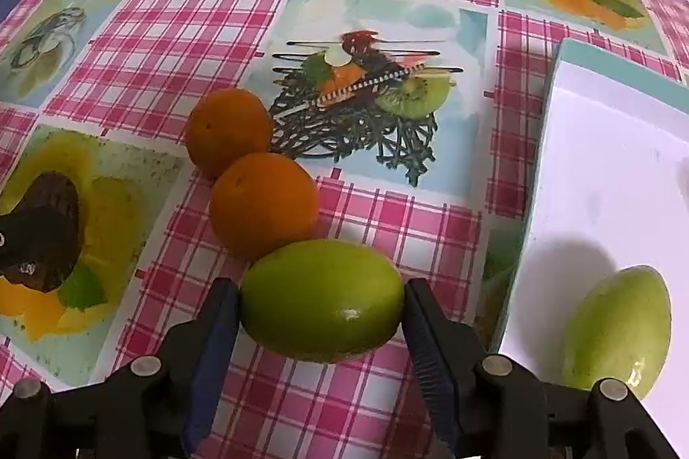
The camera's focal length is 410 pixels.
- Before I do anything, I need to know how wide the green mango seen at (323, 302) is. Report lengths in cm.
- 5 centimetres, roughly.
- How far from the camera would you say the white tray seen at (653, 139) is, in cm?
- Close to 15 centimetres.
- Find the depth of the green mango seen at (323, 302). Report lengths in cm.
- It's roughly 10 centimetres from the lens.
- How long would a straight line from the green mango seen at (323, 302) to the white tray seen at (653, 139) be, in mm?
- 180 millimetres or so.
